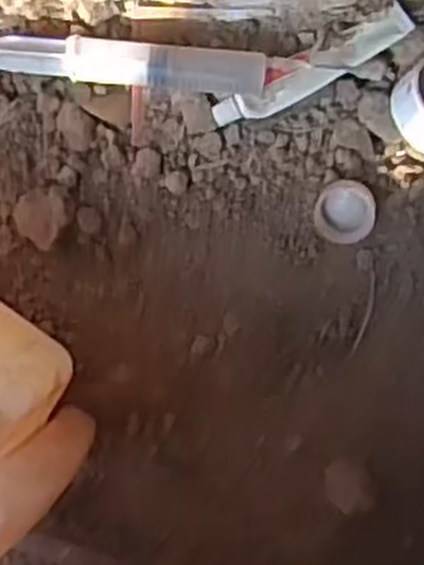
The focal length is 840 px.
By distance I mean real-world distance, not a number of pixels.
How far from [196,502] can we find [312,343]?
110 mm

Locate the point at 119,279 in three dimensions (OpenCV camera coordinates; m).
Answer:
(-0.051, -0.001, 0.465)

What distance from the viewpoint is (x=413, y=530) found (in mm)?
465

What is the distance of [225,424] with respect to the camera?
0.466 metres

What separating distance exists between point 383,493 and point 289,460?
5.5 centimetres

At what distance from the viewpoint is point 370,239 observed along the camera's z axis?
0.440 m

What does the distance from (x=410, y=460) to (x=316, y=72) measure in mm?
217

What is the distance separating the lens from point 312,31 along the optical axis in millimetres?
432

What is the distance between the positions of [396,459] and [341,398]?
46 mm

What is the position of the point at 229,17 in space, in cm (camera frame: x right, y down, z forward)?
(0.9, -13.7, 43.6)

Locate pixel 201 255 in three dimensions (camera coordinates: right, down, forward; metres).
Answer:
(-0.006, -0.015, 0.458)

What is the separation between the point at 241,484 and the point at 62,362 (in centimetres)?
12.2

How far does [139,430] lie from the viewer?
467mm

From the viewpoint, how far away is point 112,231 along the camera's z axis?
0.460 meters

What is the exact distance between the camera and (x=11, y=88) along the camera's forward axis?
0.442 m

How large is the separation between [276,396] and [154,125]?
16.2 cm

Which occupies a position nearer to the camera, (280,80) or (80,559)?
(280,80)

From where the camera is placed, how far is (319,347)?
18.29 inches

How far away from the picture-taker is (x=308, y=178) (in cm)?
43.6
